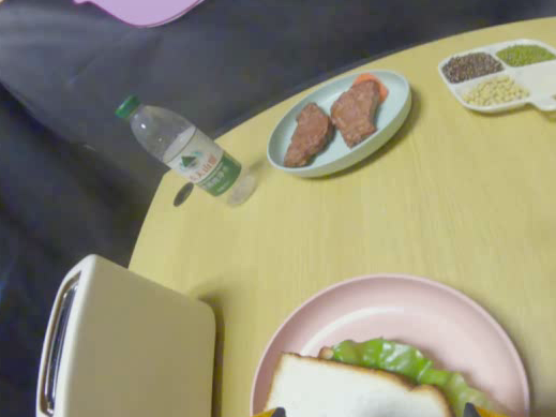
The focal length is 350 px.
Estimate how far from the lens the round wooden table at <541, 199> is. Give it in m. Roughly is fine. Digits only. 0.23
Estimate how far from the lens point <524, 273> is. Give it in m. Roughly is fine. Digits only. 0.20
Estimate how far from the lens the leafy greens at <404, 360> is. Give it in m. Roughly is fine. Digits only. 0.19
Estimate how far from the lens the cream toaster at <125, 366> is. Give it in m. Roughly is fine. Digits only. 0.25
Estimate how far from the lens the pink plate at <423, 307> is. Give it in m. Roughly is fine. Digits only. 0.22
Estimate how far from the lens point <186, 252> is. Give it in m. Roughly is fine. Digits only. 0.52
